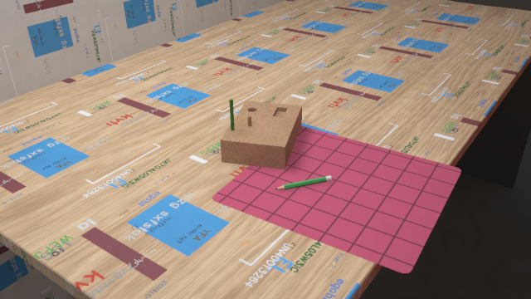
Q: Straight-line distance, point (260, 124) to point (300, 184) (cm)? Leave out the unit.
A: 17
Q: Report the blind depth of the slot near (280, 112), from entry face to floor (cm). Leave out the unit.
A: 1
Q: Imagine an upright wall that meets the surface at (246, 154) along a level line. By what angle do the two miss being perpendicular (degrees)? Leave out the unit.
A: 90
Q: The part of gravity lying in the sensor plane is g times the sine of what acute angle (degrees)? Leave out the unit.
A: 60
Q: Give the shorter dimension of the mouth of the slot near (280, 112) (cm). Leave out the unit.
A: 2
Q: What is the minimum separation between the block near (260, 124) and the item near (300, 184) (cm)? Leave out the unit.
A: 6
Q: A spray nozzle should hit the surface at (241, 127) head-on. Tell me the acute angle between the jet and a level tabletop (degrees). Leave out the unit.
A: 90
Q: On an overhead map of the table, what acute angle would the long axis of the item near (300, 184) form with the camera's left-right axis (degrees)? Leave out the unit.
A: 18
